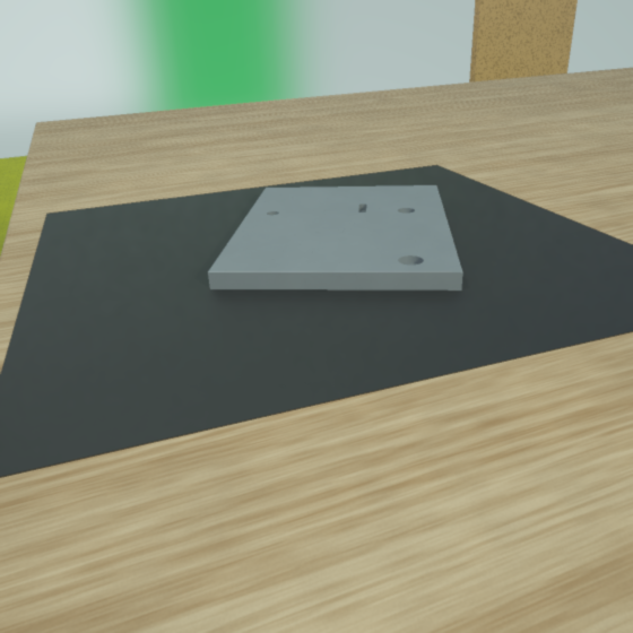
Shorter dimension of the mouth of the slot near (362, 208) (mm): 6
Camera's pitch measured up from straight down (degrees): 63
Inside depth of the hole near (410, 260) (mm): 5
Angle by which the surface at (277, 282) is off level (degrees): 90
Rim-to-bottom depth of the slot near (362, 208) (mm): 5
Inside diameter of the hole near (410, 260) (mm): 16
